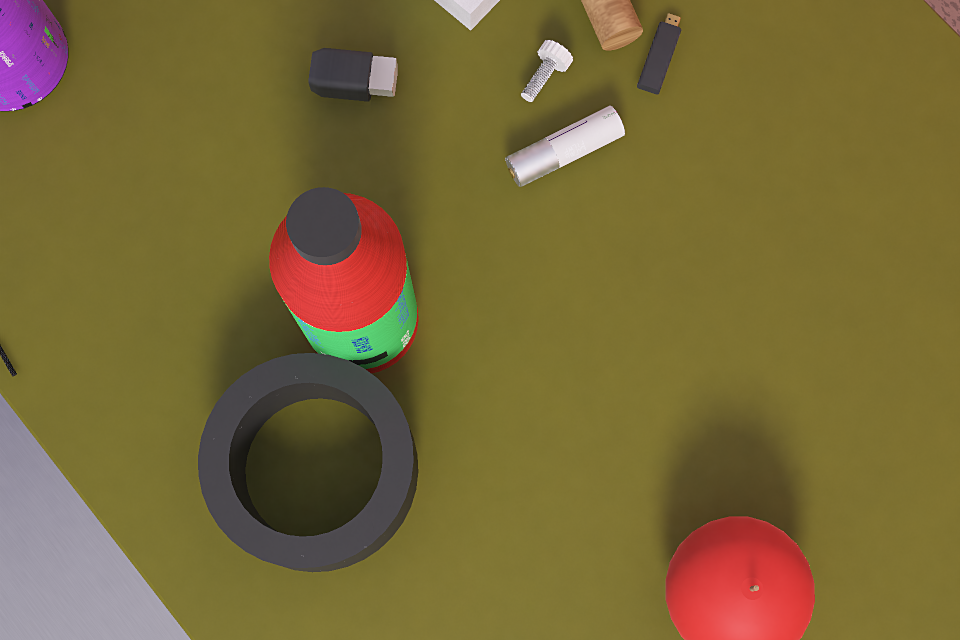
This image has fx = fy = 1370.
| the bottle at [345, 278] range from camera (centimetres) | 58.8 |
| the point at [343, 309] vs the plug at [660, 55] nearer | point at [343, 309] |
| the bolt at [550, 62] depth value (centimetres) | 75.7 |
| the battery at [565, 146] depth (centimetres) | 74.1 |
